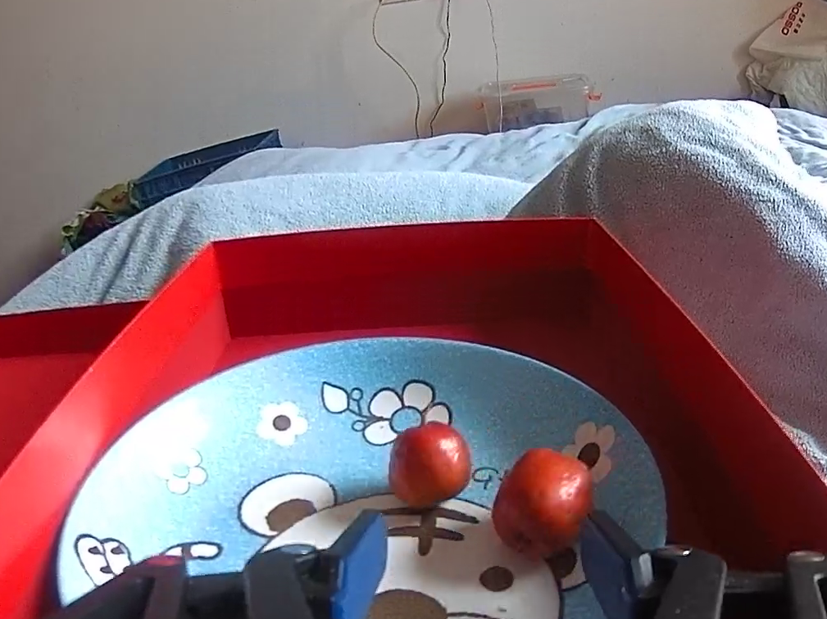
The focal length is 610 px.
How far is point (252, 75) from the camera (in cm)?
175.7
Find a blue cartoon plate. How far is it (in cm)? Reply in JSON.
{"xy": [270, 453], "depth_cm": 25.1}
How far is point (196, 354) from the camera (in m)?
0.306
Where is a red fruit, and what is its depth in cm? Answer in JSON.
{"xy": [544, 501], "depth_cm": 18.2}
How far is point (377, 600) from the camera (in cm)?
18.4
